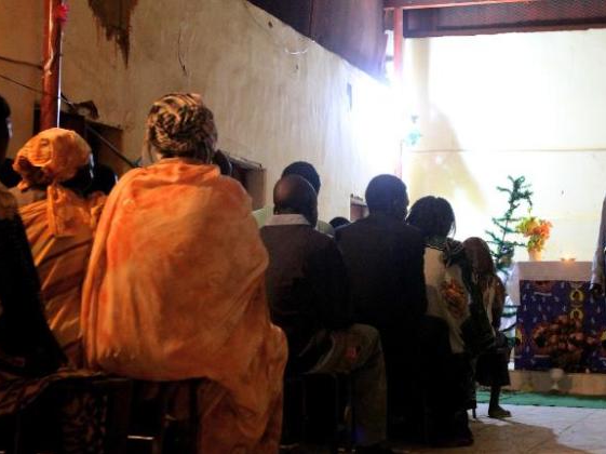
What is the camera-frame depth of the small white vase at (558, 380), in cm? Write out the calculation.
Opposite edges: (556, 367), (558, 392)
True size across the line of sight ≈ 20.0 cm
Size in pixels = √((558 - 556)² + (392 - 367)²) = 25 px
Focal length ≈ 970 px
Depth = focal length · true size / size in pixels = 970 · 20.0 / 25 = 776.0 cm
